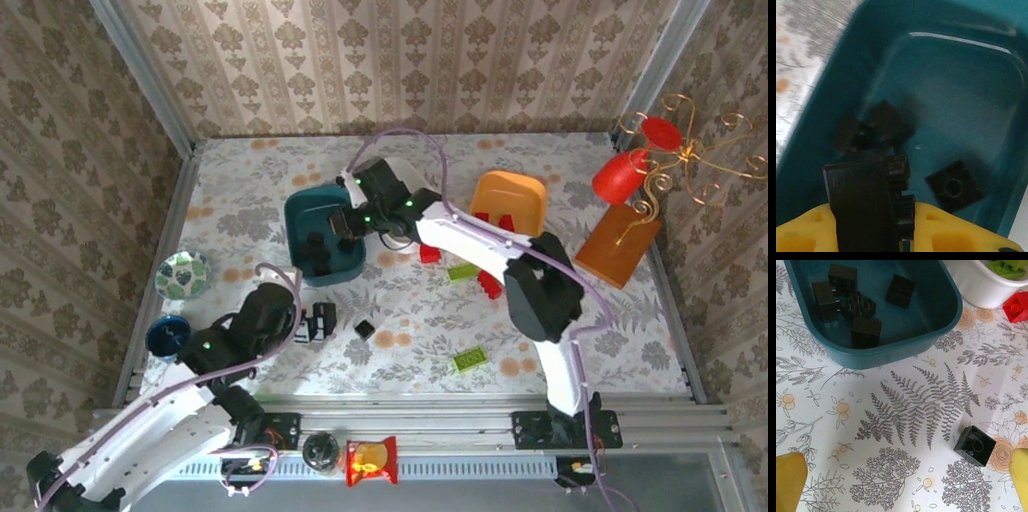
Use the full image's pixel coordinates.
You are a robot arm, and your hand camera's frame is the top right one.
The dark teal tub at (x=979, y=91) appears at a camera distance of 23.7 cm.
Seen from the camera, the black lego at (x=862, y=218) lies at a depth of 7.8 cm.
The distance from the black lego at (x=862, y=218) to point (x=1004, y=156) is 16.4 cm.
In the comparison between point (x=934, y=248) and point (x=853, y=140), the closer to the camera is point (x=934, y=248).
From the camera's viewpoint, the closer of point (x=913, y=240) and point (x=817, y=176) is point (x=913, y=240).
Between the dark teal tub at (x=979, y=91) and point (x=817, y=176), the distance is 16.4 cm.
